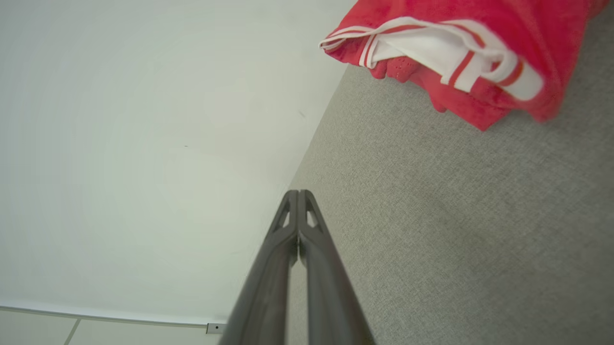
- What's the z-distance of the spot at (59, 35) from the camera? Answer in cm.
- The distance from the camera to the spot at (59, 35) is 42.8 cm.
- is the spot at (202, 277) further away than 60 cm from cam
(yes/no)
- yes
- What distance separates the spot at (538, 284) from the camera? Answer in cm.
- Measured from the camera, the spot at (538, 284) is 10.8 cm away.
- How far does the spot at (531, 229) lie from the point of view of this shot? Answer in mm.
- Relative to the camera, the spot at (531, 229) sits at a depth of 115 mm.
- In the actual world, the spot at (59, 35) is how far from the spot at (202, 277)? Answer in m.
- Taking depth into account, the spot at (59, 35) and the spot at (202, 277) are 0.808 m apart.
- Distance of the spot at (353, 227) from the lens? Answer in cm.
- The spot at (353, 227) is at a depth of 24.3 cm.
